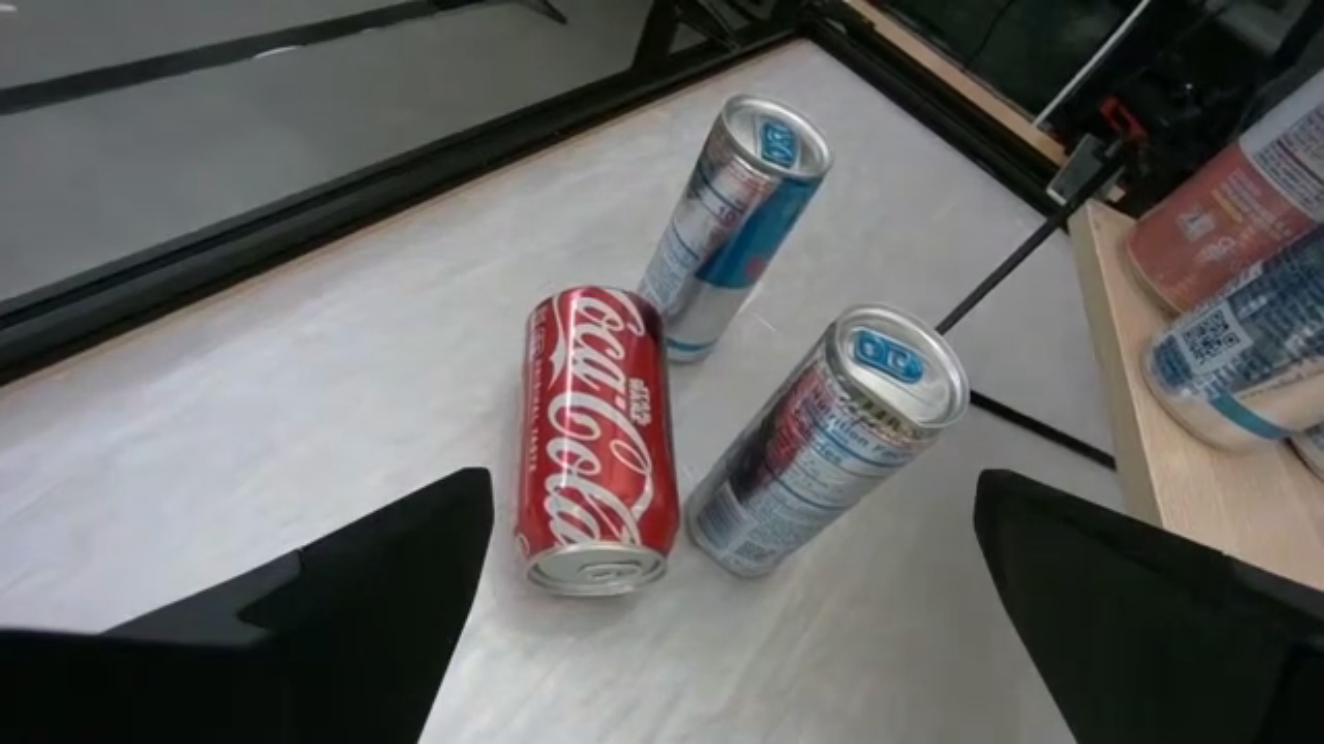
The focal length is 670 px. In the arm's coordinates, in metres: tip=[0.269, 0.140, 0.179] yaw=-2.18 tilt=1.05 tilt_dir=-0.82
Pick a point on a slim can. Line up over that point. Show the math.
Slim can: at (1234, 360)
Going straight down, the gripper lands at: (523, 721)
Error right in the image ≈ 0.185 m
Error up in the image ≈ 0.085 m
Image right, in the arm's axes = (cos(yaw), sin(yaw)) = (cos(-2.18), sin(-2.18)) = (-0.572, -0.820)
Image up, in the arm's axes = (-sin(yaw), cos(yaw)) = (0.820, -0.572)
Move = error right * image right + error up * image up = 0.185 * (-0.572, -0.820) + 0.085 * (0.820, -0.572) = (-0.036, -0.200) m
New position = tip + move = (0.269, 0.140) + (-0.036, -0.200) = (0.233, -0.060) m
Length of the move = sqrt((-0.036)^2 + (-0.200)^2) = 0.203 m
Lined up to begin with (within 0.02 m)? 0.203 >= 0.02, so no
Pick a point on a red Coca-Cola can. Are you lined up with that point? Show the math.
Red Coca-Cola can: at (600, 503)
Going straight down, the gripper lands at: (523, 721)
Error right in the image ≈ 0.008 m
Error up in the image ≈ 0.059 m
Image right, in the arm's axes = (cos(yaw), sin(yaw)) = (cos(-2.18), sin(-2.18)) = (-0.572, -0.820)
Image up, in the arm's axes = (-sin(yaw), cos(yaw)) = (0.820, -0.572)
Move = error right * image right + error up * image up = 0.008 * (-0.572, -0.820) + 0.059 * (0.820, -0.572) = (0.044, -0.040) m
New position = tip + move = (0.269, 0.140) + (0.044, -0.040) = (0.313, 0.100) m
Length of the move = sqrt(0.044^2 + (-0.040)^2) = 0.059 m
Lined up (within 0.02 m)? 0.059 >= 0.02, so no
